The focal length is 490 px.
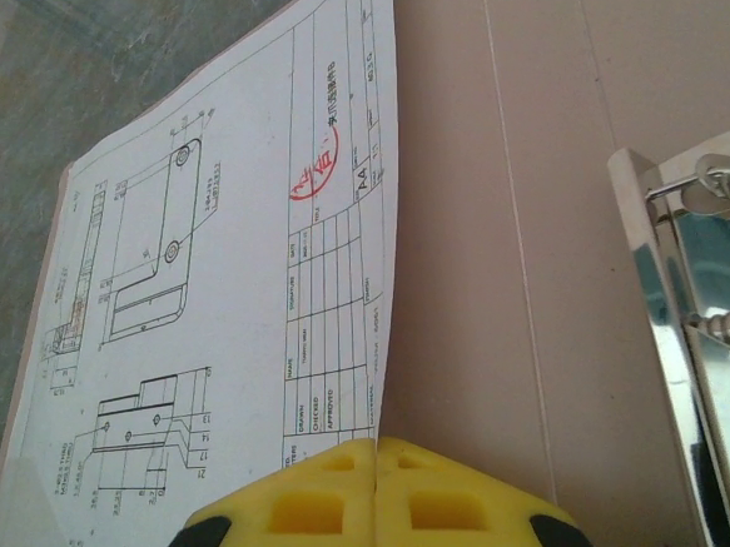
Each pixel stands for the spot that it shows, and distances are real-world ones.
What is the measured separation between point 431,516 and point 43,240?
26.6cm

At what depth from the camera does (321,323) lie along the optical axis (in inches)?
4.74

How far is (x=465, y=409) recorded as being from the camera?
0.096 meters

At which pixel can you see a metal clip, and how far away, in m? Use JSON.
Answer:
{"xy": [699, 308], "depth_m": 0.075}

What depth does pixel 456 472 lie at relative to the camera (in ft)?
0.246

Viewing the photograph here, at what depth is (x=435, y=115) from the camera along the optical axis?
0.394ft

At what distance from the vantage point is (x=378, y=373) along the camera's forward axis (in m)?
0.106

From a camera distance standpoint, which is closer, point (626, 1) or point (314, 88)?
point (626, 1)

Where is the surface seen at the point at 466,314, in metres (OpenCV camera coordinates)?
(0.021, 0.009, 0.101)

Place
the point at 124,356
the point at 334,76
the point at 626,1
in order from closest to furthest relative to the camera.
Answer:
the point at 626,1, the point at 334,76, the point at 124,356

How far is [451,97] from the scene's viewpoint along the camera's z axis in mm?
119

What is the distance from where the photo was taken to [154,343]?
165 millimetres

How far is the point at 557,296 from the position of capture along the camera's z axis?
89mm

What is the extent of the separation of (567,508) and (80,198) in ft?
0.799

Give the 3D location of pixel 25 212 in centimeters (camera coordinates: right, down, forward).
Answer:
(-20.0, -3.6, 29.1)

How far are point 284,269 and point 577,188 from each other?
77 millimetres

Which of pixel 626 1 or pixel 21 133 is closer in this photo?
pixel 626 1

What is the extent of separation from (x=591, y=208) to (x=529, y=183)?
0.014 m
